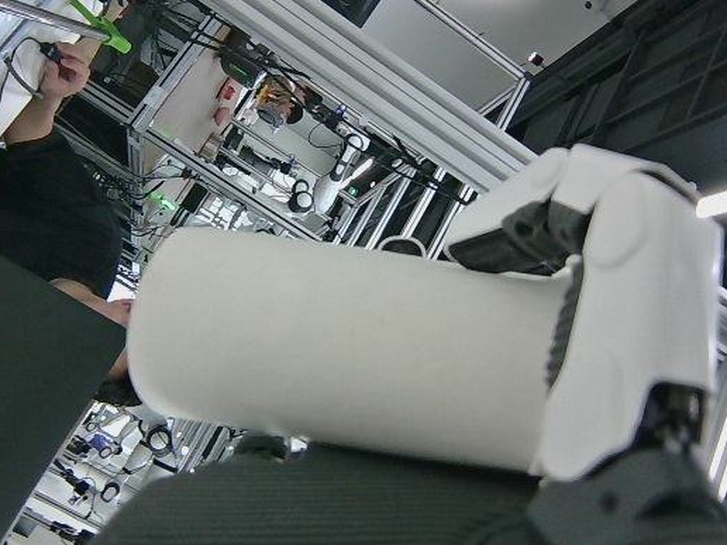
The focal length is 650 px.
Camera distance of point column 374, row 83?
61.9cm
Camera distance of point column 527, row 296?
12.3cm
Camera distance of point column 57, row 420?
65.0cm
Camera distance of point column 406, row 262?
13.3cm
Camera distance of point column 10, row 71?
99.0cm
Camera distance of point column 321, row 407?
12.3cm
